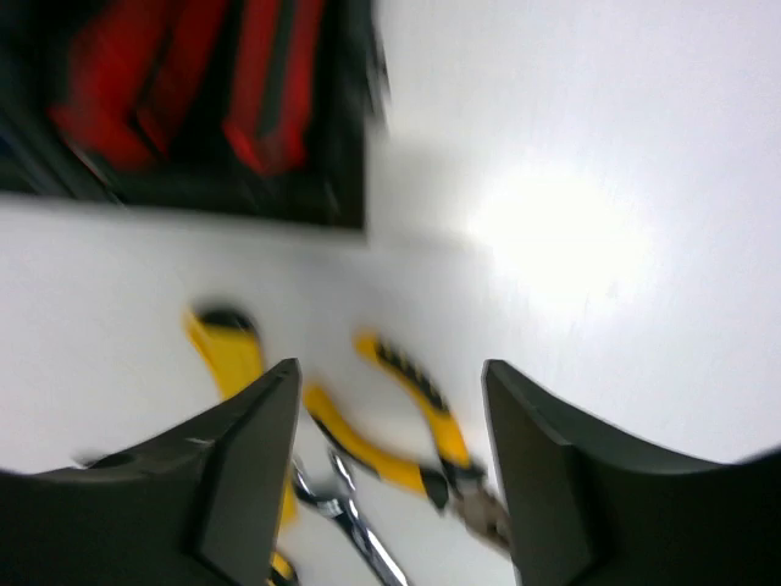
In image terms, is the needed movement of the shiny wrench seen at (337,506) to the left or to the right to align it with the gripper?
right
Looking at the picture, is the yellow pliers seen at (454,485) to the right or to the left of the fingertips?
right
